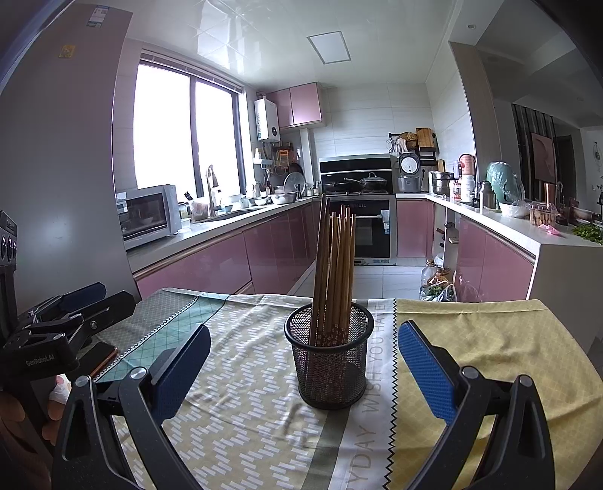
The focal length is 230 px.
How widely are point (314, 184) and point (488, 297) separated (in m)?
2.50

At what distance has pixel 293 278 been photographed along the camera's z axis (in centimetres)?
203.8

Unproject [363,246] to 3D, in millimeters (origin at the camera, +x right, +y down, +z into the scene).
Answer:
(668, -158, 2490)

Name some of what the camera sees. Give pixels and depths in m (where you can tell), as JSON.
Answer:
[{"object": "cluttered counter", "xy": [527, 222]}, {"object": "phone", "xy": [101, 358]}, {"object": "fridge wall", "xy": [56, 151]}, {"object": "patterned tablecloth", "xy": [241, 415], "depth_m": 0.216}, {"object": "black mesh cup", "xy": [331, 362]}]

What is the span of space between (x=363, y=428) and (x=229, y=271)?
1.08m

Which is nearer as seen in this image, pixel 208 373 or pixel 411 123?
pixel 208 373

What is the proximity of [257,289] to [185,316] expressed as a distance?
1005 millimetres

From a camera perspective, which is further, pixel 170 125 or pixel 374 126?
pixel 374 126

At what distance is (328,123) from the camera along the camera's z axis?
8.562 feet

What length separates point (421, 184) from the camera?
2416 millimetres

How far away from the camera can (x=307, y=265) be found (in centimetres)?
245.7

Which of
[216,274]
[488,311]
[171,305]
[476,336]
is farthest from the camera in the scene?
[216,274]

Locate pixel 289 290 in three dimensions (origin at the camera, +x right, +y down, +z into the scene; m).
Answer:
(-0.109, 0.247, 1.967)

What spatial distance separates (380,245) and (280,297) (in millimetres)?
2159

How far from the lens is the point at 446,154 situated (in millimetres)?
1984

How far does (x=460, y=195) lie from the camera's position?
1.50 metres

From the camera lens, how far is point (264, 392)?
9.85 inches

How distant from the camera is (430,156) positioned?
2.31m
